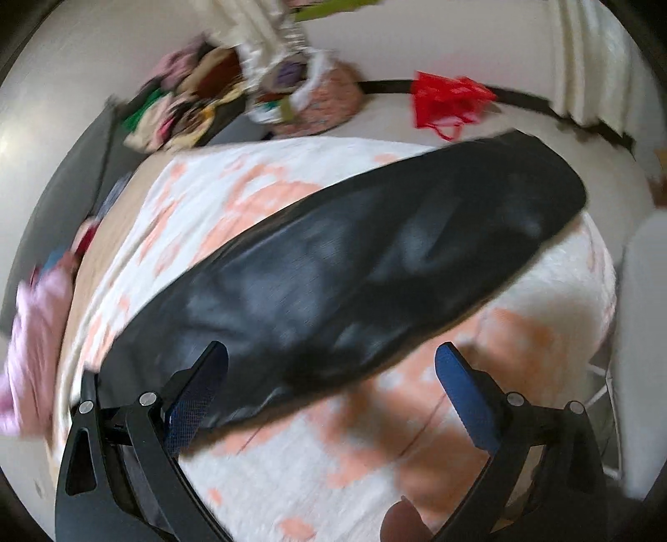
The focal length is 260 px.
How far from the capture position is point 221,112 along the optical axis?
1.145 m

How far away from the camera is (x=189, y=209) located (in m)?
0.320

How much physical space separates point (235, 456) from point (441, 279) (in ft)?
0.538

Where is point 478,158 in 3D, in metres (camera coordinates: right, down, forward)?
(0.088, -0.069, 0.123)

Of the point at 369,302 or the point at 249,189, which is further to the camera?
the point at 249,189

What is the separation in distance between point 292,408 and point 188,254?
211mm

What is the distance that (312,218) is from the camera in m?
0.142

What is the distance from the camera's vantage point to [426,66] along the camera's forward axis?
91.4 centimetres

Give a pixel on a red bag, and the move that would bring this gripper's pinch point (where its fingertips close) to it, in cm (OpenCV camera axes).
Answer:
(446, 99), offset (44.5, -71.1, 61.8)

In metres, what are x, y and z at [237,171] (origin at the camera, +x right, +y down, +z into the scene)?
(-0.123, -0.132, 0.298)

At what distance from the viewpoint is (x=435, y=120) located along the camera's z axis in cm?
87.4

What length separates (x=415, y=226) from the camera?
4.87 inches

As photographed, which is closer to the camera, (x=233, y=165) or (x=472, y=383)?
(x=472, y=383)

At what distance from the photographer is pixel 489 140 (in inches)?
5.09

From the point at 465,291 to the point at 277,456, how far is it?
13.7 centimetres

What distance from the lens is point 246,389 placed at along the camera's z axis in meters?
0.125

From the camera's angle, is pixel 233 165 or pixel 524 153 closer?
pixel 524 153

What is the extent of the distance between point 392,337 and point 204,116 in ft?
5.011
